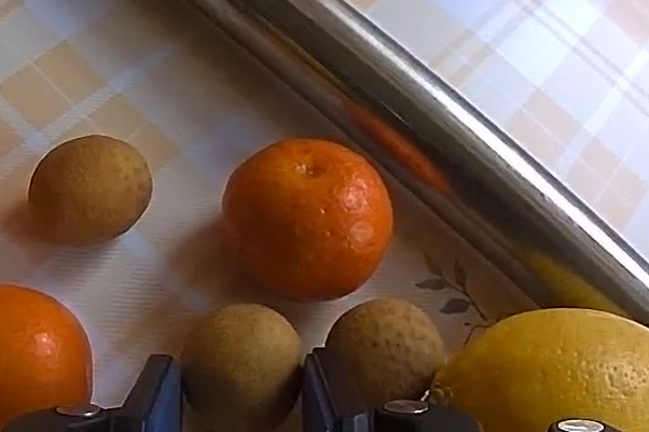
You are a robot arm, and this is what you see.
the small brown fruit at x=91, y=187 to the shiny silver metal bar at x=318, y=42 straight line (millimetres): 72
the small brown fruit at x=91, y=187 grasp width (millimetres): 30
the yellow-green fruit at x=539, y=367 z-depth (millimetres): 149
